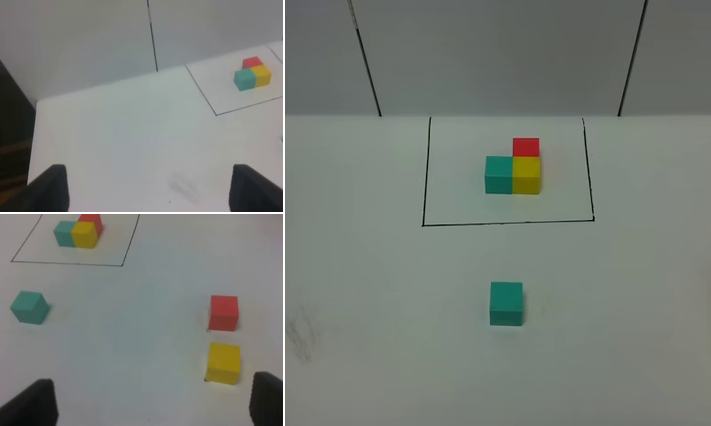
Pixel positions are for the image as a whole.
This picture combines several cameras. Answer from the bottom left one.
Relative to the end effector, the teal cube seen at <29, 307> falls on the left.
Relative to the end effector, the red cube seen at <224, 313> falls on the right.
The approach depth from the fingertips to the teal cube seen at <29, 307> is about 32.5 cm.
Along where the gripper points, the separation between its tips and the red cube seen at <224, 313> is 27.5 cm.
